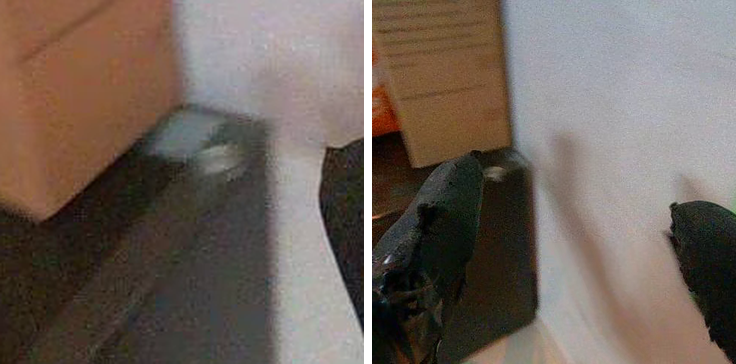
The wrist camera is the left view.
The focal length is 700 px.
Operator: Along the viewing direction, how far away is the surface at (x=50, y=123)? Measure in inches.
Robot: 17 inches.
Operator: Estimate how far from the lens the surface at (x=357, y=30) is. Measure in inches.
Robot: 18 inches.
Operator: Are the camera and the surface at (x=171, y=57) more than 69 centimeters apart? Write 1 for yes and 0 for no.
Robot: 0
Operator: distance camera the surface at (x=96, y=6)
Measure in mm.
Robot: 430 millimeters.
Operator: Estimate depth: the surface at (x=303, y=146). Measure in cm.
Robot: 55 centimeters.
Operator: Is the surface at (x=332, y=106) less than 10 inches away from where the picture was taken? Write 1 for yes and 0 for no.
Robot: 0
